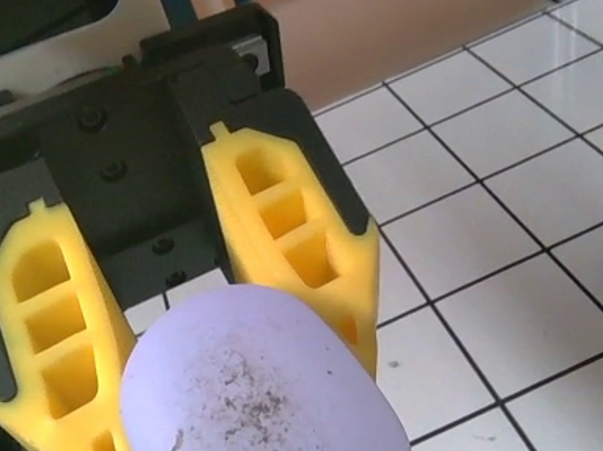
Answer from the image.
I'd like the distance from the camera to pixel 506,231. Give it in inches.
Approx. 20.2 inches.

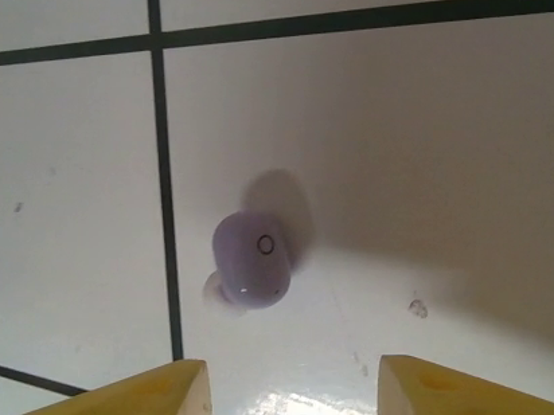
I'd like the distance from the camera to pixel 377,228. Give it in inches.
Approx. 4.3 inches.

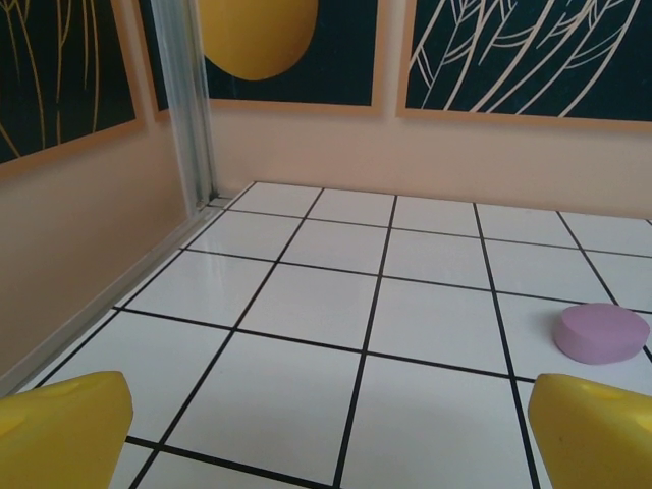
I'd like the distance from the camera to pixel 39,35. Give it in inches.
Approx. 13.0 inches.

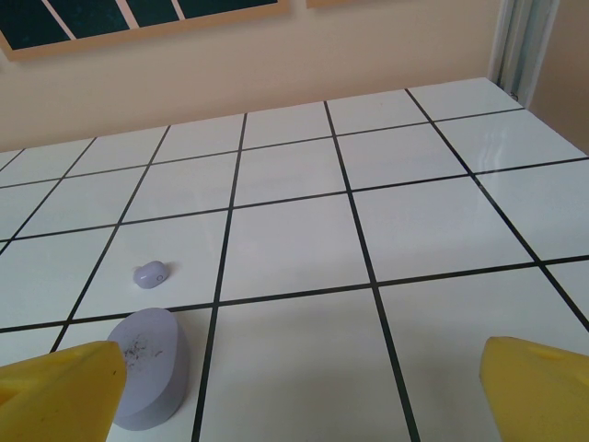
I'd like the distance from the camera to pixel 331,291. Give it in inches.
Approx. 8.8 inches.

